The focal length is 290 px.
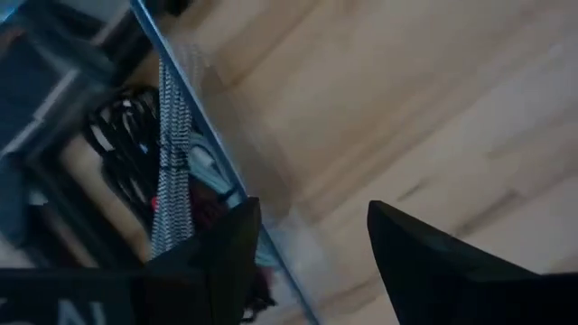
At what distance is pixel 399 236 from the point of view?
8.2cm

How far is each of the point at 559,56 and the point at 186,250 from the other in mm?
223

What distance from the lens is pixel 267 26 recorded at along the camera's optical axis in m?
0.198

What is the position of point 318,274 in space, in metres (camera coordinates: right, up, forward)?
(0.020, -0.081, 0.217)

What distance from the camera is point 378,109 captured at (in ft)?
0.631

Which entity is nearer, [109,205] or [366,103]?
[366,103]

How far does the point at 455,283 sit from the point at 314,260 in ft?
0.534

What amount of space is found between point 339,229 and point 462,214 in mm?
82

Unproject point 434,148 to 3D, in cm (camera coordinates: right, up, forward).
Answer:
(9.3, 1.1, 18.9)

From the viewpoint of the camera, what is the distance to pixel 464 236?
0.194m

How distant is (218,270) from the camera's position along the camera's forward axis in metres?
0.063

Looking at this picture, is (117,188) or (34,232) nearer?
(117,188)

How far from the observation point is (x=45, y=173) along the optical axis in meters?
0.233

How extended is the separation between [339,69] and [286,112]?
0.045 metres

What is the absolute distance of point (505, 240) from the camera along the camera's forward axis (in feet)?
0.621

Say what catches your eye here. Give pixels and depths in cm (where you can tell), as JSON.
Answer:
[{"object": "black coil", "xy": [122, 135], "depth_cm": 20.8}, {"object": "silver-grey braided cord", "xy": [172, 162]}, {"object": "USB-C cables", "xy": [153, 171]}, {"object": "tub wall", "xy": [216, 143]}]

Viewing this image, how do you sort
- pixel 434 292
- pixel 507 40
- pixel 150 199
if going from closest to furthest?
pixel 434 292 → pixel 507 40 → pixel 150 199

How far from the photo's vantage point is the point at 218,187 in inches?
7.84
